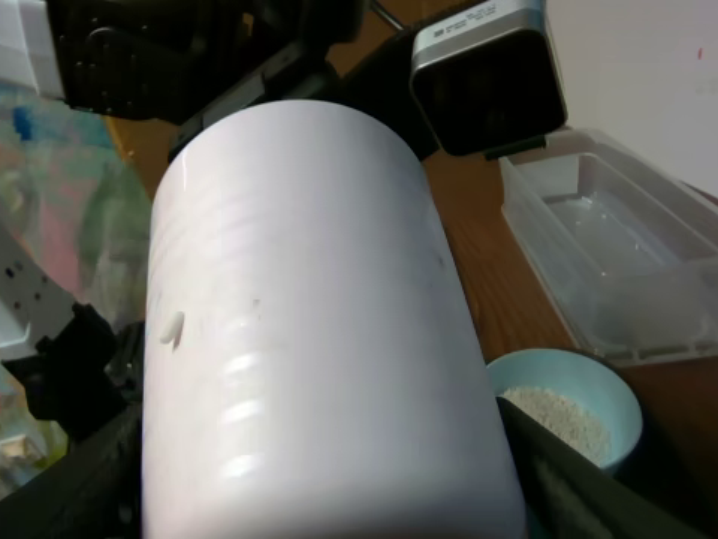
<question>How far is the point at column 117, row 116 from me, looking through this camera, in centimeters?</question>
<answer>approx. 22.9 cm</answer>
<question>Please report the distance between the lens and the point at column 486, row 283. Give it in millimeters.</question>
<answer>approx. 607 mm</answer>
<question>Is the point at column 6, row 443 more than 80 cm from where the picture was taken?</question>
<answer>yes</answer>
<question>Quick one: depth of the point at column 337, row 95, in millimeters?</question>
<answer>approx. 152 mm</answer>
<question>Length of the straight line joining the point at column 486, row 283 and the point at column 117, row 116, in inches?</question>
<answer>approx. 18.7 in</answer>
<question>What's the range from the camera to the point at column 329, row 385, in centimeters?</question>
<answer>approx. 6.6 cm</answer>
